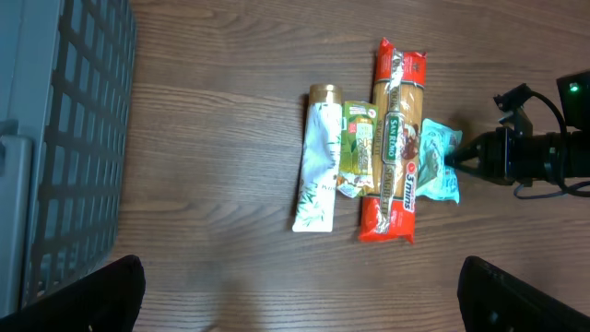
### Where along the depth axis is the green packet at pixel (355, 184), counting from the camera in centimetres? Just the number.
42.8

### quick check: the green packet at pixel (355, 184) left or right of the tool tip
right

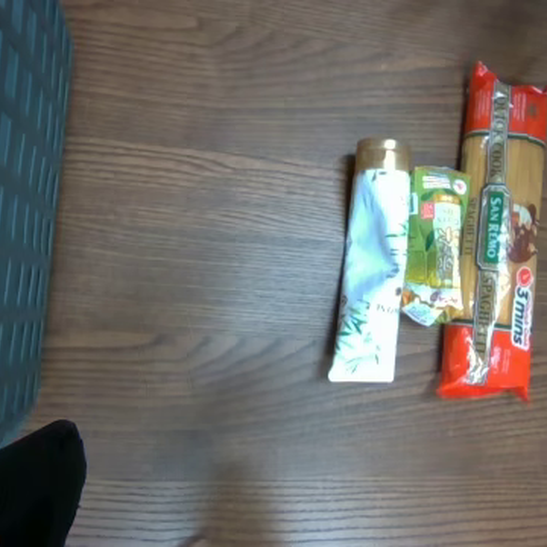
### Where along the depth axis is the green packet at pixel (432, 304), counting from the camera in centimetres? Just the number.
42.8

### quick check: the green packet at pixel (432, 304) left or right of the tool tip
right

